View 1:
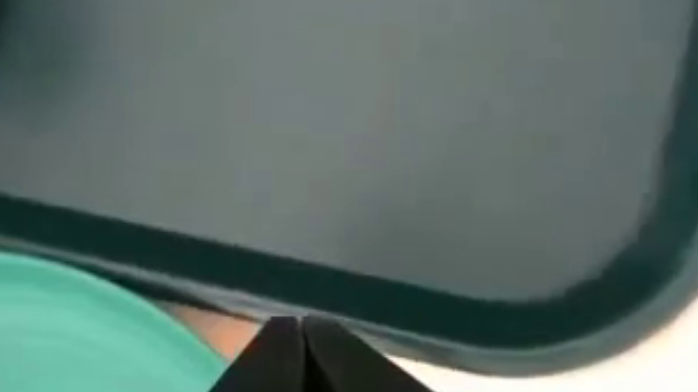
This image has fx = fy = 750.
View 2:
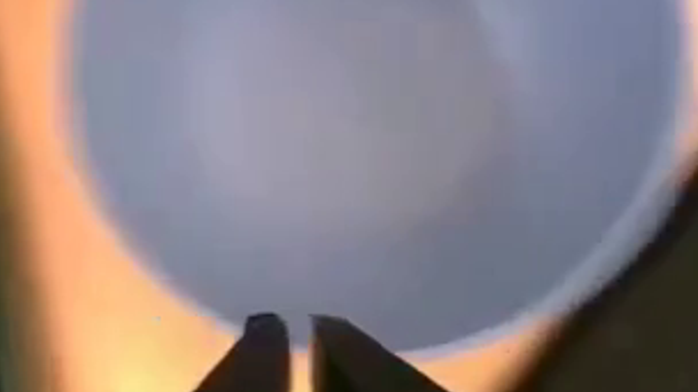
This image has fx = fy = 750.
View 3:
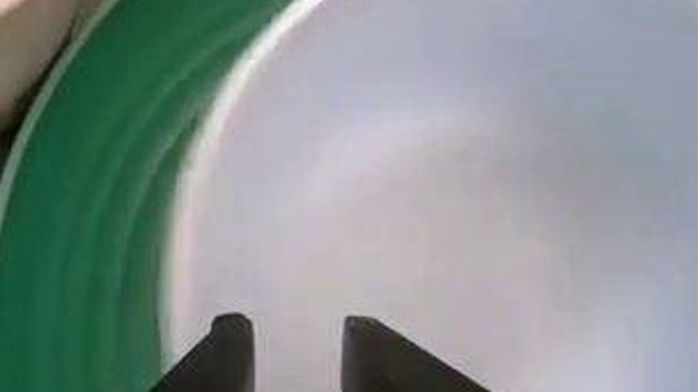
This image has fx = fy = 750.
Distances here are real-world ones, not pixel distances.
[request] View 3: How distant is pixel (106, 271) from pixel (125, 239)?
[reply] Just about 10 millimeters.
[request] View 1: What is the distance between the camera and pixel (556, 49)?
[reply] 272 millimeters or so.
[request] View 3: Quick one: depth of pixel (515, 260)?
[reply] Maybe 218 millimeters.
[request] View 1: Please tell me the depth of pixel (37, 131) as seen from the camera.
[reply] 271 millimeters or so.
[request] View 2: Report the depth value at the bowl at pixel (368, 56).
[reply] It's about 255 millimeters away.
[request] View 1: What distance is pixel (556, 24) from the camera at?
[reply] It's 273 millimeters away.
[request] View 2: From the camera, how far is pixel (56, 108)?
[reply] Maybe 254 millimeters.
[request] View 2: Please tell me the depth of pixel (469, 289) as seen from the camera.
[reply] I'd say 201 millimeters.
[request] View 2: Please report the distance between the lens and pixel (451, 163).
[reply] I'd estimate 246 millimeters.
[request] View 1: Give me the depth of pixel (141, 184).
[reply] Roughly 269 millimeters from the viewpoint.
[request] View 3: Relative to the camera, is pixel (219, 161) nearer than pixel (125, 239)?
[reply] Yep
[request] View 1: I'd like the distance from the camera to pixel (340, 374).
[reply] Maybe 84 millimeters.
